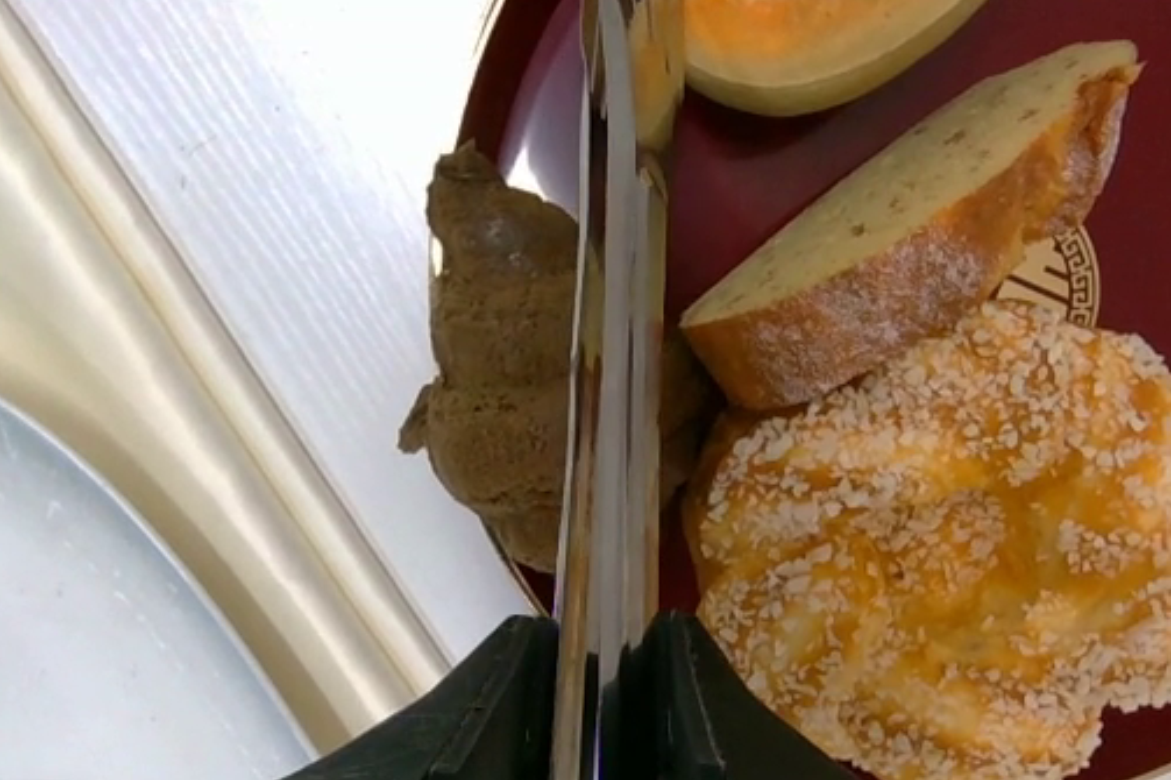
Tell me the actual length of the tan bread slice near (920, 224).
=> Maybe 10.1 centimetres.
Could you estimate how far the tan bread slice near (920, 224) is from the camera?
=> It's about 16.9 centimetres away.
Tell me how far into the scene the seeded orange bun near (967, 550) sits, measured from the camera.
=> Roughly 22.7 centimetres.
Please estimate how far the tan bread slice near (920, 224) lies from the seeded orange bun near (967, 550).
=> Approximately 9.0 centimetres.
